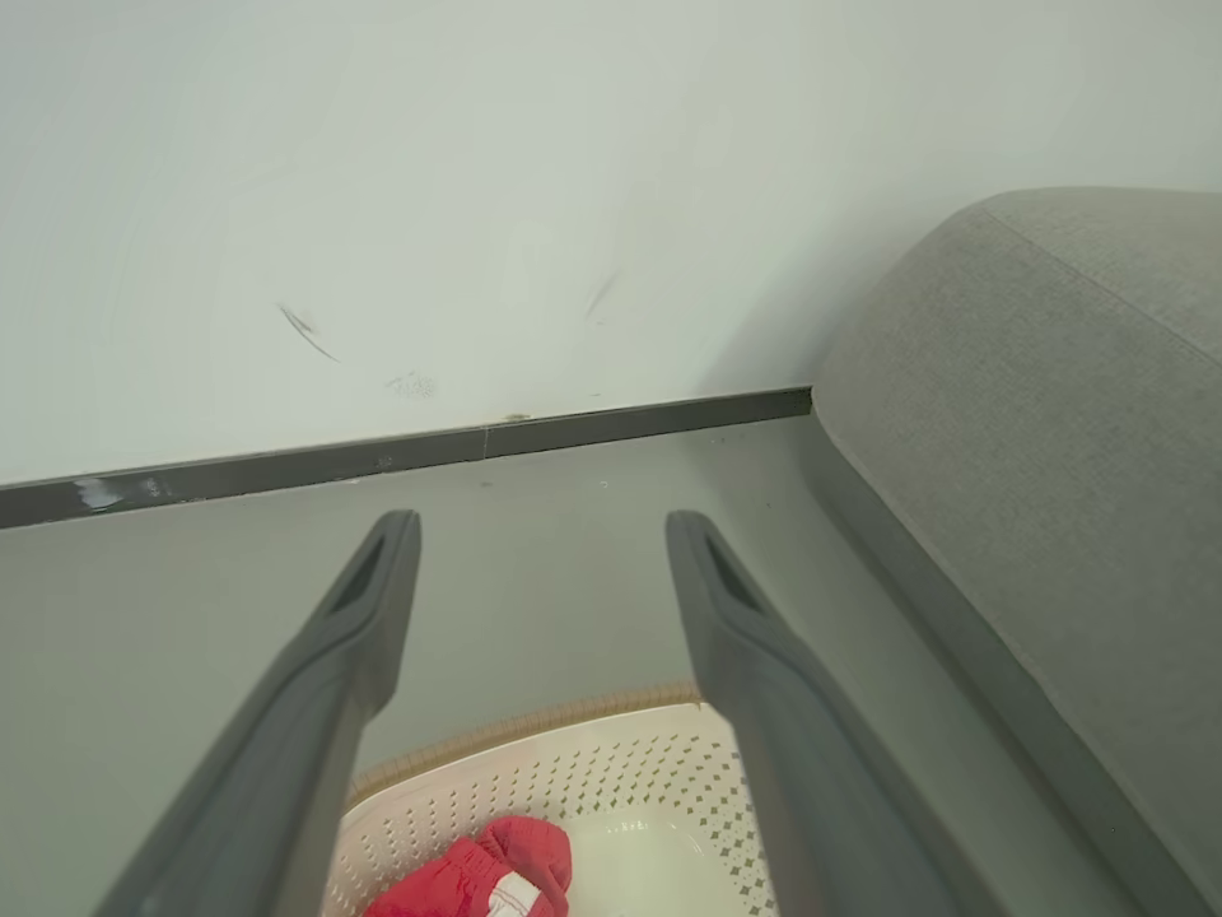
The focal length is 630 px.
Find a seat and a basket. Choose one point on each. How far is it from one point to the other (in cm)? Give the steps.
Seat: at (1115, 419), depth: about 36.7 cm
Basket: at (620, 766), depth: about 37.5 cm
Offset across the image: about 36.7 cm
Depth offset = 37.5 - 36.7 = 0.8 cm
Total distance = sqrt(offset across the image^2 + depth offset^2) = sqrt(36.7^2 + 0.8^2) = 36.7 cm
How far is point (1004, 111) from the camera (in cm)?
53.6
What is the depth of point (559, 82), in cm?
41.7
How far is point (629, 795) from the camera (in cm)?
40.6
